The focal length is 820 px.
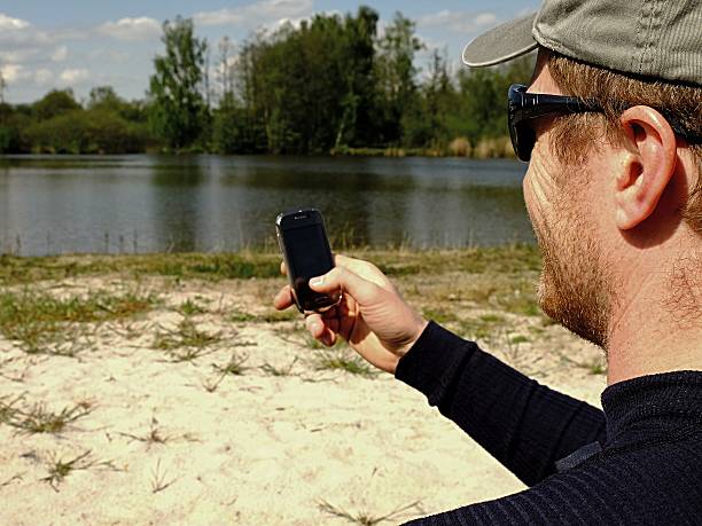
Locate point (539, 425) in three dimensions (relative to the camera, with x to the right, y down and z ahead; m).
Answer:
(0.47, 0.41, 2.03)

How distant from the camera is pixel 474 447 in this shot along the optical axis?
388 cm

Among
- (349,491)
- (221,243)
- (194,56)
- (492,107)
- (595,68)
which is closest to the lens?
(595,68)

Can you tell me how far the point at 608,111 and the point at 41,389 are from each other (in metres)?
4.00

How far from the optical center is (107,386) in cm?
452

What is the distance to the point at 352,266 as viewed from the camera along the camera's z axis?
252 cm

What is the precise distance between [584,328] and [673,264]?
216 millimetres

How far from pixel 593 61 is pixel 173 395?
3.66 m

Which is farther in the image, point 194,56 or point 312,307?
point 194,56

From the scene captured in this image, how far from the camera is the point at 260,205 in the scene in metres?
25.9

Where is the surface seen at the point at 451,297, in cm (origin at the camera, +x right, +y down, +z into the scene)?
(90, 31, 731)

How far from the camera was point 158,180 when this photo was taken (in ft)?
121

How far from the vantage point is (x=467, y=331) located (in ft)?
19.6

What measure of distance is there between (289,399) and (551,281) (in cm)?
326

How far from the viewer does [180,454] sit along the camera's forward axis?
3.71 m

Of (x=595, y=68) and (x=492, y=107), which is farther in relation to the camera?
(x=492, y=107)

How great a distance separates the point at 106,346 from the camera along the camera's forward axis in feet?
17.3

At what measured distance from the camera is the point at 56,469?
350 centimetres

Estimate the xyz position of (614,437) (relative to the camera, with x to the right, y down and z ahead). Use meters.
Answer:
(0.34, 0.22, 1.04)

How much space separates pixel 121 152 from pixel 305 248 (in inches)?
2989

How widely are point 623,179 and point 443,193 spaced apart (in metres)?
30.4

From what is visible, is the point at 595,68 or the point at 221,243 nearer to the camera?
the point at 595,68

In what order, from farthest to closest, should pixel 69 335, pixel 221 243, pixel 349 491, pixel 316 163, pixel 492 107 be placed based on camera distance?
1. pixel 492 107
2. pixel 316 163
3. pixel 221 243
4. pixel 69 335
5. pixel 349 491
